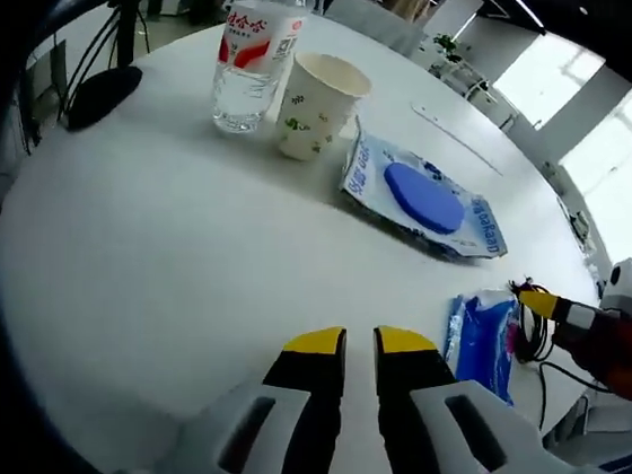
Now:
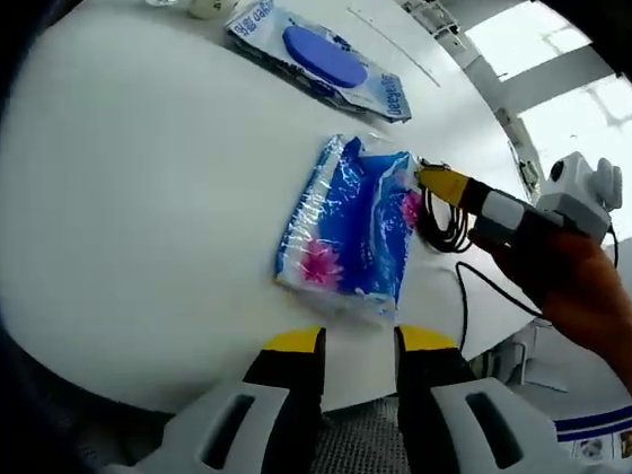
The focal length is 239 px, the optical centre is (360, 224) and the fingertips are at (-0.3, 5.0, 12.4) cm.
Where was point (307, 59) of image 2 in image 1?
[416, 209]
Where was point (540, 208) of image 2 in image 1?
[604, 308]
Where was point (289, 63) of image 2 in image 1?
[411, 227]
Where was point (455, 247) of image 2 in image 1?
[541, 354]
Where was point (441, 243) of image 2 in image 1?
[531, 355]
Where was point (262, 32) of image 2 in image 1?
[369, 180]
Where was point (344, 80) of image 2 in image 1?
[451, 227]
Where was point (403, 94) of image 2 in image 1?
[496, 225]
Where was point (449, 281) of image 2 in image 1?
[533, 379]
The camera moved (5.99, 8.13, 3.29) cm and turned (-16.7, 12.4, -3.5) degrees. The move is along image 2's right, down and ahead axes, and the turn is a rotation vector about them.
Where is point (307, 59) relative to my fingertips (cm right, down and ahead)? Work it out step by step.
Same point in image 1: (416, 209)
Lens distortion: too large to triangulate
Depth by eye ≈ 17.9 cm
Right of the camera ≈ -4.9 cm
Down from the camera ≈ -15.3 cm
From the fingertips = (right, down, depth) - fingertips = (-4.9, -15.3, 17.9) - (-0.3, 5.0, 12.4) = (-4.6, -20.3, 5.5) cm
Between the fingers? no
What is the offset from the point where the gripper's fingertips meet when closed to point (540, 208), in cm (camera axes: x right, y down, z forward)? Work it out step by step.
Same point in image 1: (604, 308)
Lens distortion: too large to triangulate
Depth by eye ≈ 18.7 cm
Right of the camera ≈ 17.8 cm
Down from the camera ≈ -1.6 cm
From the fingertips = (right, down, depth) - fingertips = (17.8, -1.6, 18.7) - (-0.3, 5.0, 12.4) = (18.1, -6.6, 6.3) cm
Between the fingers? no
